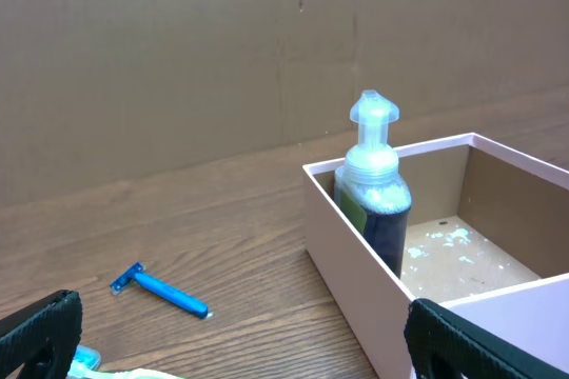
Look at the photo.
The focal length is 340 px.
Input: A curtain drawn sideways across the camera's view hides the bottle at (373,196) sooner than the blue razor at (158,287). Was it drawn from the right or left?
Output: right
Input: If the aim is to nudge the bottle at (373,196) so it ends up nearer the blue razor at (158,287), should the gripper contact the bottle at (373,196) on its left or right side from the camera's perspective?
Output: right
